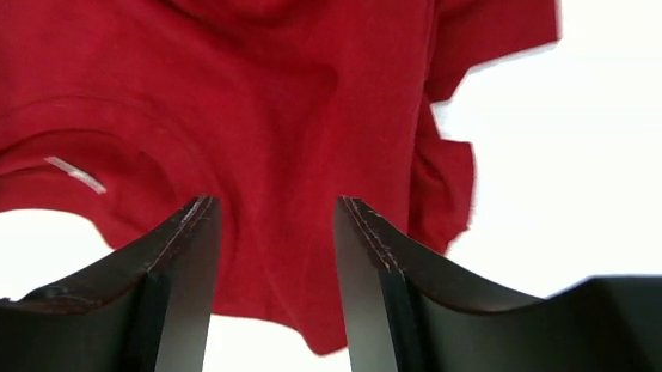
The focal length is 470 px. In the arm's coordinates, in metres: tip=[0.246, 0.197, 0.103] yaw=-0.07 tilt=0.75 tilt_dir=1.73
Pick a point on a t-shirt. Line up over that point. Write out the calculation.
T-shirt: pixel (166, 30)
Going straight down, the gripper lands at: (312, 163)
Error right in the image: about -0.069 m
Error up in the image: about 0.063 m
Image right, in the arm's axes = (cos(yaw), sin(yaw)) = (cos(-0.07), sin(-0.07)) = (0.998, -0.070)
Image up, in the arm's axes = (-sin(yaw), cos(yaw)) = (0.070, 0.998)
Move = error right * image right + error up * image up = -0.069 * (0.998, -0.070) + 0.063 * (0.070, 0.998) = (-0.064, 0.068) m
New position = tip + move = (0.246, 0.197) + (-0.064, 0.068) = (0.182, 0.265) m
Length of the move = sqrt((-0.064)^2 + 0.068^2) = 0.093 m
Lined up before moving (within 0.02 m)? 0.093 >= 0.02, so no
